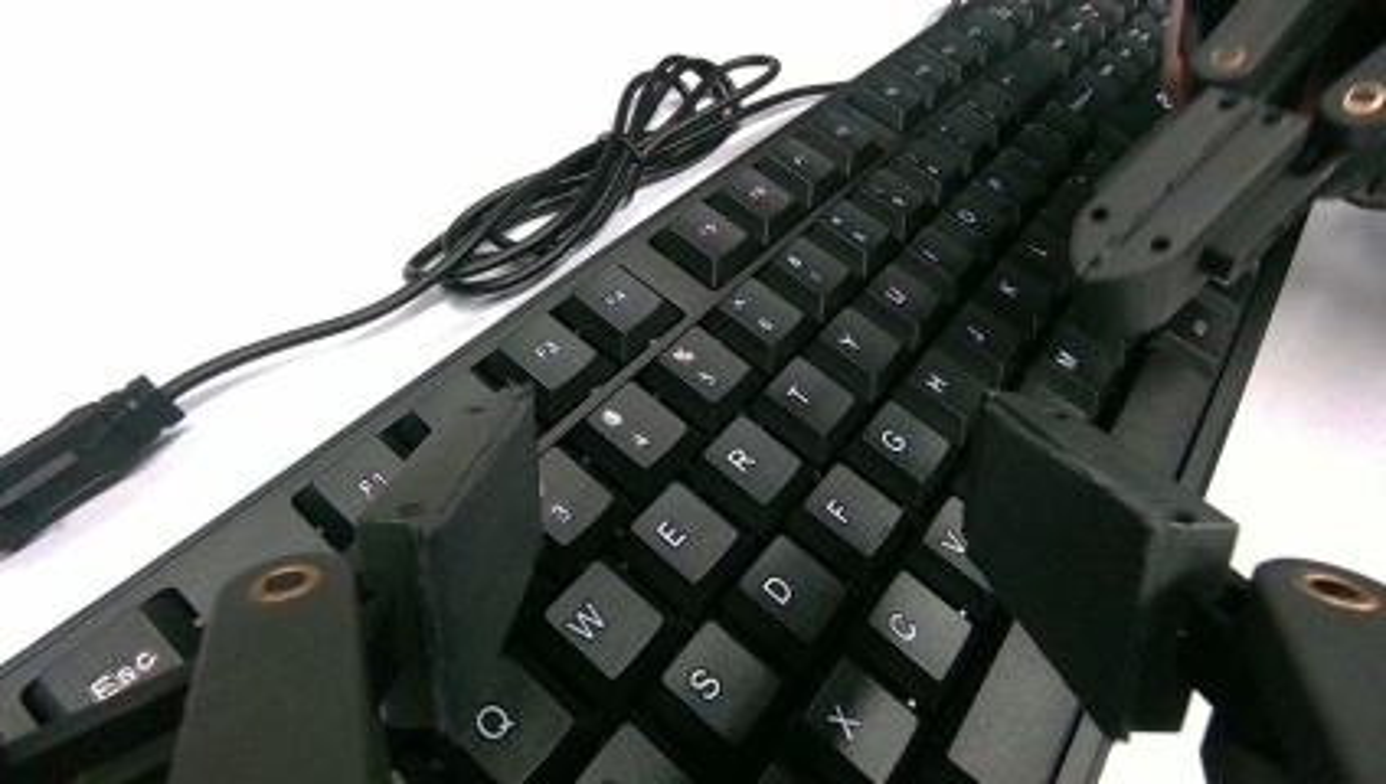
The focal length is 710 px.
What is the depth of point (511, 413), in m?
0.08
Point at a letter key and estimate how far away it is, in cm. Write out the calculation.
Position in the image: (769, 504)
Opposite edges: (713, 442), (789, 509)
Size in the image = √((789 - 713)² + (509 - 442)²) = 101 px
Physical size ≈ 1.8 cm
Depth = focal length × physical size / size in the image = 710 × 1.8 / 101 = 12.7 cm
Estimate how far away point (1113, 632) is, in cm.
6.7
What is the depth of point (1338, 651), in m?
0.05
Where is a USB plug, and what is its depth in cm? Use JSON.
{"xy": [80, 445], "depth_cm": 11.9}
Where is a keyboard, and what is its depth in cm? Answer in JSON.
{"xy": [769, 406], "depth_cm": 13.4}
